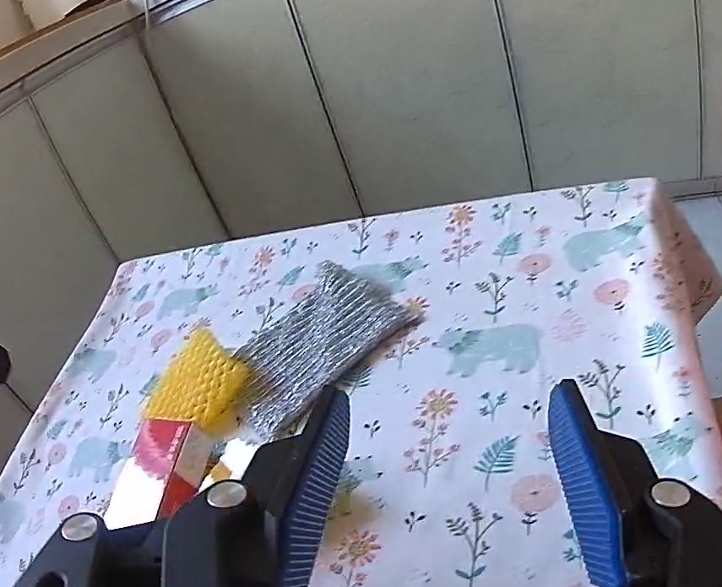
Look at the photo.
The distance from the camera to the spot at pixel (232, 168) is 119.9 centimetres.
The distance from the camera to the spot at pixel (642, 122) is 91.5 centimetres.
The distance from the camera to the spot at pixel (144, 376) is 39.1 centimetres.
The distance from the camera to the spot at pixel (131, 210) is 100.5 centimetres.
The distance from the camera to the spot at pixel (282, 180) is 119.7 centimetres.
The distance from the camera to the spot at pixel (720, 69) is 78.5 centimetres.
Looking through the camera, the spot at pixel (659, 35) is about 78.5 centimetres away.
